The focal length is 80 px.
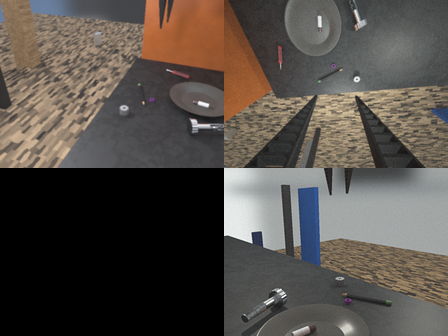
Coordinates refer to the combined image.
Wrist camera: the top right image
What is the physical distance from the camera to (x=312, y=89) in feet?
1.509

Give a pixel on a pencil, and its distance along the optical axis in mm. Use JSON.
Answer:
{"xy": [330, 75], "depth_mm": 411}

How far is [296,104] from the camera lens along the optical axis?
1.707 m

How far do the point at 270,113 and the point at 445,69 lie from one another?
253.9 centimetres

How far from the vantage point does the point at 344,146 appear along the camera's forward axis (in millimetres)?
2249

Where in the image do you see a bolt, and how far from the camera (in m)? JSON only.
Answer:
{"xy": [357, 15], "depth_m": 0.291}

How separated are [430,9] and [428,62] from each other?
20.5cm

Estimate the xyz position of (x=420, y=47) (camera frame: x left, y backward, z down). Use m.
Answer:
(-0.357, -0.354, -0.155)

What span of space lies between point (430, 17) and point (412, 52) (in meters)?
0.124

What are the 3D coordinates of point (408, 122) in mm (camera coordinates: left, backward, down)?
(-1554, -1793, 812)

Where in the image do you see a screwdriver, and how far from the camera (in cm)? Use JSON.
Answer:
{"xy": [280, 55], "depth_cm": 37.5}

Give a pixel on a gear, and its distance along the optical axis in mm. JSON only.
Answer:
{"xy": [356, 79], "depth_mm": 409}

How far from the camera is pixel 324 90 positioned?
0.461 m

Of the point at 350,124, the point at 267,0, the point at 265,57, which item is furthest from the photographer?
the point at 350,124

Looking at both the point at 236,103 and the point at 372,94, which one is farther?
the point at 372,94

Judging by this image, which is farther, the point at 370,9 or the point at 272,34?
the point at 272,34

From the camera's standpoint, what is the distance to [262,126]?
6.647 ft

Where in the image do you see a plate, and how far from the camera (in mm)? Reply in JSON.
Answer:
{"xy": [308, 25], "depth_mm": 332}

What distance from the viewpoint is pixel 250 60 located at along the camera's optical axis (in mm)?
506

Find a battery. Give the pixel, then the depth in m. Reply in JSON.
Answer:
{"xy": [319, 23], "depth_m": 0.317}

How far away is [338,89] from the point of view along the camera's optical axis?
45.4 centimetres

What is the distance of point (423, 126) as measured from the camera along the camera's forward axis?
72.30 inches

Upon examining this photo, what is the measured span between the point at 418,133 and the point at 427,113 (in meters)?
0.602
